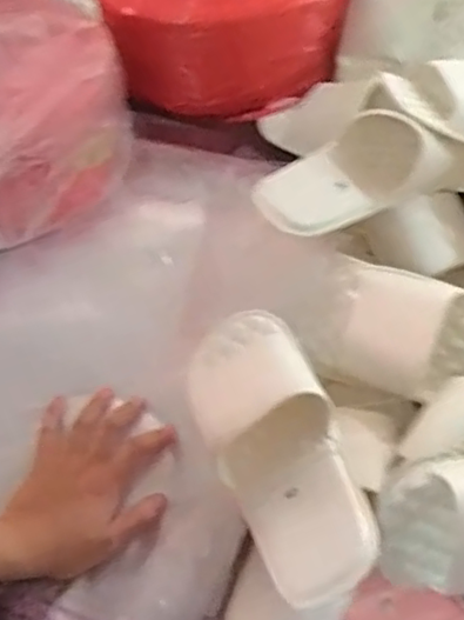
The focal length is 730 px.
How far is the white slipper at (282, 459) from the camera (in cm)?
54.0
